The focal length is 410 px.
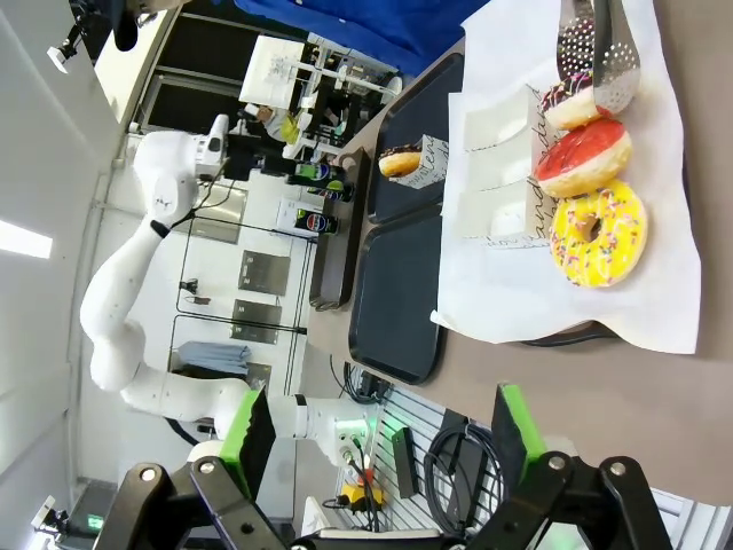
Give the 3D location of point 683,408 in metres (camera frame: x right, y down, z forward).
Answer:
(0.230, 0.091, 0.229)

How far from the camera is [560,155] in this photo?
299 millimetres

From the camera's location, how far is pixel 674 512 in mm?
265

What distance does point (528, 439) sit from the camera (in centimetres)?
10.4

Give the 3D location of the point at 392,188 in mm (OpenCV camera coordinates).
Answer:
(46, -173, 747)

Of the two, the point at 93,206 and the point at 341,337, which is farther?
the point at 93,206

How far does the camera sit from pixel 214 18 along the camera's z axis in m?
4.21

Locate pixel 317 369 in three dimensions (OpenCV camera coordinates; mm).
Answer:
(-468, 816, 3846)

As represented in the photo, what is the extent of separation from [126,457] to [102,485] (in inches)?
18.70

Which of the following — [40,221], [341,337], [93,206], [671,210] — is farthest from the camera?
[93,206]

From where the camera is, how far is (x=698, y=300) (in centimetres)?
21.3

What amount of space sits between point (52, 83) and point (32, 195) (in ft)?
2.72

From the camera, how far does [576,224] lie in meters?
0.31

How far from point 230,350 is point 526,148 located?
13.601ft

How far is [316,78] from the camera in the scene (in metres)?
3.14

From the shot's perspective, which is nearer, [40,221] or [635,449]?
[635,449]

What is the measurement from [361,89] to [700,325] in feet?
11.86

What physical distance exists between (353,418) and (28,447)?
3084 millimetres

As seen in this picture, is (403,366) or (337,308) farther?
(337,308)

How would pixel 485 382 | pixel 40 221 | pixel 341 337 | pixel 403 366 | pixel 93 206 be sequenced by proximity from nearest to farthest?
pixel 485 382
pixel 403 366
pixel 341 337
pixel 40 221
pixel 93 206

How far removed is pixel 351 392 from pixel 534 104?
91.8 centimetres

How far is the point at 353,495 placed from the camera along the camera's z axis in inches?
38.57

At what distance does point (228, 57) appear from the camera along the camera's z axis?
4.36m
